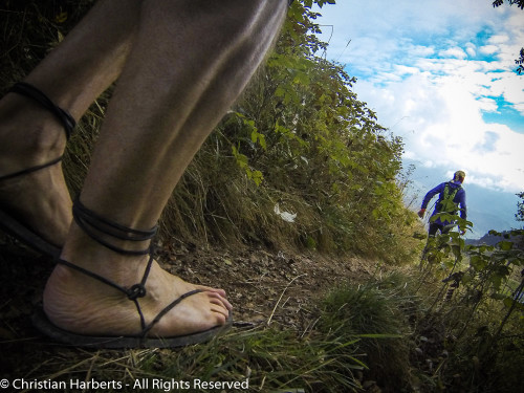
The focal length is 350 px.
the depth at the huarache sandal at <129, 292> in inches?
18.9in.

